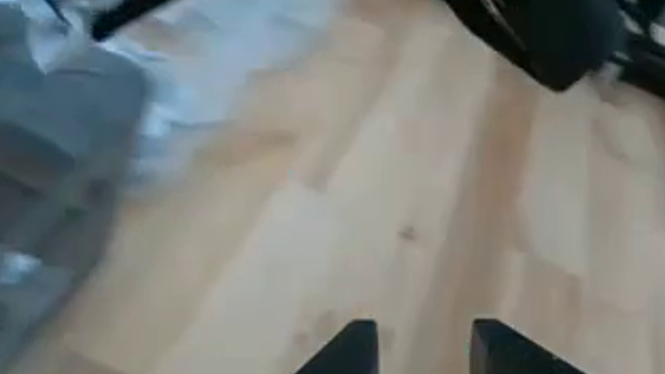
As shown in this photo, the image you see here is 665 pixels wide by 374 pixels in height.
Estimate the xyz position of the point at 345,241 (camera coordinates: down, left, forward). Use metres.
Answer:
(0.028, -0.007, 0.353)

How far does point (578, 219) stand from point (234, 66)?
0.779 feet

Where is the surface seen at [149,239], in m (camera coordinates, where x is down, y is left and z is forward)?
(0.024, 0.083, 0.318)

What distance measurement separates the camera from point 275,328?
0.30m

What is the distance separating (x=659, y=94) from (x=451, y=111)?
0.25 metres

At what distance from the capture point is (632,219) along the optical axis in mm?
448

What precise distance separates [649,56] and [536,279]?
1.103 ft

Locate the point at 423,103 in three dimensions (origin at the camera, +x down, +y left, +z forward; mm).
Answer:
(-58, -64, 482)

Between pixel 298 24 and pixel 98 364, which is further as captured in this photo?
pixel 298 24

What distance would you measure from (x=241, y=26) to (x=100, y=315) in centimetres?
24.7

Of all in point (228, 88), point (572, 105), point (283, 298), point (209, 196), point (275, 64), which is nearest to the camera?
point (283, 298)

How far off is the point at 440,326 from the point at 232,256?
105 mm

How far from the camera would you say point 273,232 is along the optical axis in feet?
1.13

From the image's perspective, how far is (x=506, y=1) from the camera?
167 mm

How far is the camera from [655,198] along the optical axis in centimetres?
47.5

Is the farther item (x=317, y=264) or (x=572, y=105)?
(x=572, y=105)

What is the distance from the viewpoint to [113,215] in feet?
0.94

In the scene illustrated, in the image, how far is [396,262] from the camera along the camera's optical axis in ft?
1.16

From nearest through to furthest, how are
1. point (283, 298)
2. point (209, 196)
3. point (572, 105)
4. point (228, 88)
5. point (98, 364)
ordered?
point (98, 364), point (283, 298), point (209, 196), point (228, 88), point (572, 105)

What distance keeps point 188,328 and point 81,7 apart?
154 millimetres

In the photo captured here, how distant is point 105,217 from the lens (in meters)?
0.28

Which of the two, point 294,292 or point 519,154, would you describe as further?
point 519,154

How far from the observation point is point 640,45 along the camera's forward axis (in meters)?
0.62
